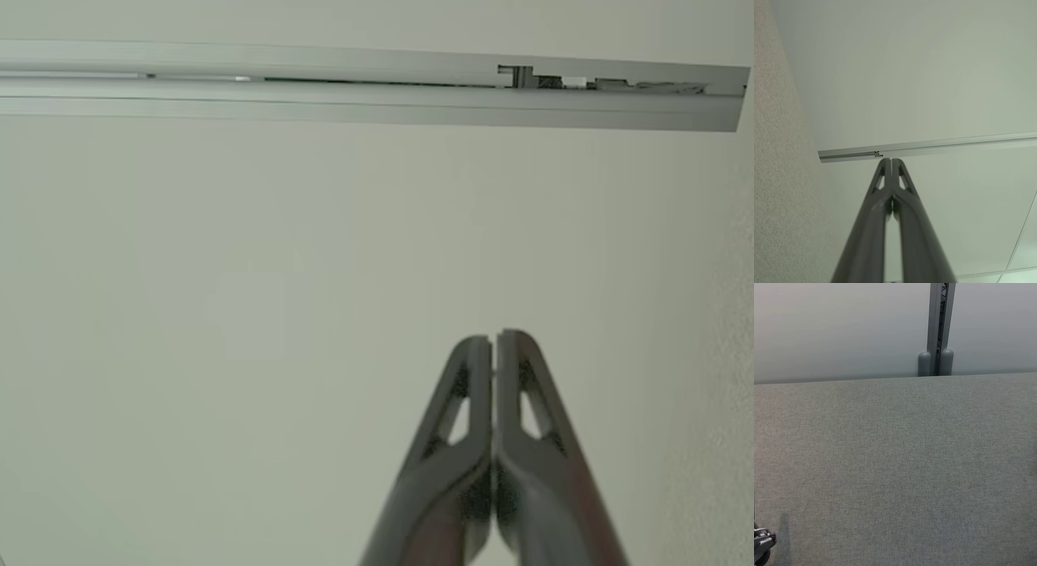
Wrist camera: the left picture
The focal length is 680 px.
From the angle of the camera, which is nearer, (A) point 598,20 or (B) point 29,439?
(A) point 598,20

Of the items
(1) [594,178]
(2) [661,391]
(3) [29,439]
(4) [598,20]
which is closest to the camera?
(4) [598,20]

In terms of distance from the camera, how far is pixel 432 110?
70.3 cm

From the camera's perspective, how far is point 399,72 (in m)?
0.693

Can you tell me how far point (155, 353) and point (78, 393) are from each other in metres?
0.135

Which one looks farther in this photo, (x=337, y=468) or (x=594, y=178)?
(x=337, y=468)

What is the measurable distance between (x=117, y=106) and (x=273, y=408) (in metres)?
0.413

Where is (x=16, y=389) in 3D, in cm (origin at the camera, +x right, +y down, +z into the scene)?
(-47.1, 14.2, 97.3)

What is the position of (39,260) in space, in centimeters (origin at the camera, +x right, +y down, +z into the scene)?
(-39.6, -2.6, 87.2)

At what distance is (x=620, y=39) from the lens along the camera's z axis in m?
0.632

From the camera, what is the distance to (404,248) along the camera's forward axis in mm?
784

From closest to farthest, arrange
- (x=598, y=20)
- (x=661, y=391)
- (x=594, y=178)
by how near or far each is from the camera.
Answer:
(x=598, y=20)
(x=594, y=178)
(x=661, y=391)

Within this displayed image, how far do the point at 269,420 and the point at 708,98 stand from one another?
675 mm

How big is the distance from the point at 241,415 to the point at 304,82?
0.457 meters

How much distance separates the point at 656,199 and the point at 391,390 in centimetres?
41.1

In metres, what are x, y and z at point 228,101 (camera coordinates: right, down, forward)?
(-0.152, -0.189, 0.740)

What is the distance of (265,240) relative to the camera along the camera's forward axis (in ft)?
2.669

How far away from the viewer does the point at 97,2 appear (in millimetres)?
719

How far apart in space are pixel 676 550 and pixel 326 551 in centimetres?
70.2

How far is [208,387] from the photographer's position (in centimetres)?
92.9

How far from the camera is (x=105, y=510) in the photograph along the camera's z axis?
1.061 metres

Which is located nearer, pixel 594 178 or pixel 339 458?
pixel 594 178

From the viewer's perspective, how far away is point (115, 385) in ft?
3.109
